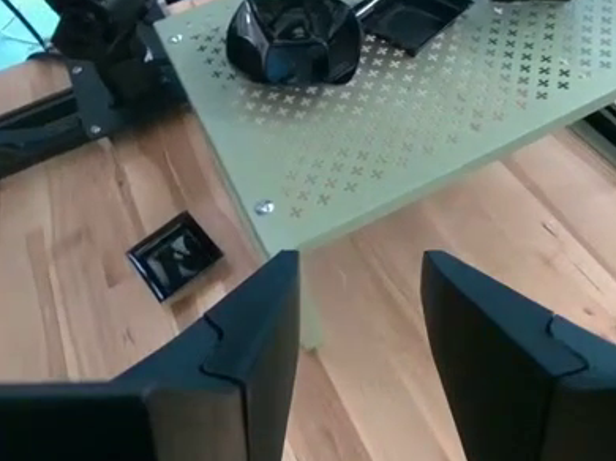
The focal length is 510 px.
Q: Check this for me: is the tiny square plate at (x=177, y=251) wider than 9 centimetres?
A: no
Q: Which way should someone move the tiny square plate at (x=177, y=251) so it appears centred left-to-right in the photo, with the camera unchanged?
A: right
